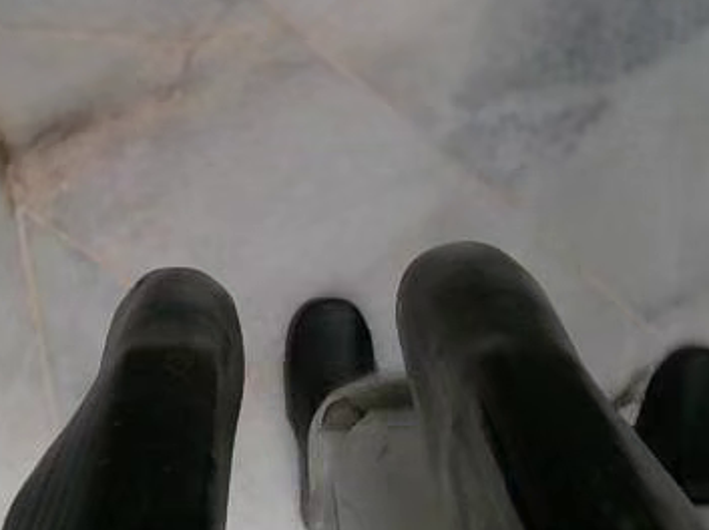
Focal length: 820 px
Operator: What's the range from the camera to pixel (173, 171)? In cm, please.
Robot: About 62.5cm.
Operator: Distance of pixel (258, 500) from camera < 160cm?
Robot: yes
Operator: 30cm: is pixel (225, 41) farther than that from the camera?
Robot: yes
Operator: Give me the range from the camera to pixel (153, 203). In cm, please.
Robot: Roughly 62.4cm.
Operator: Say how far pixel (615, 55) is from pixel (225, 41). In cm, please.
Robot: That's roughly 31.3cm.
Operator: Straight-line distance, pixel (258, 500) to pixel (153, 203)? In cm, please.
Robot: Estimated: 25.1cm.
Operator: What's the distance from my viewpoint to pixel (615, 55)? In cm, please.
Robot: It's about 67.6cm away.
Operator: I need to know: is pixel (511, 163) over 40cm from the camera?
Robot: yes
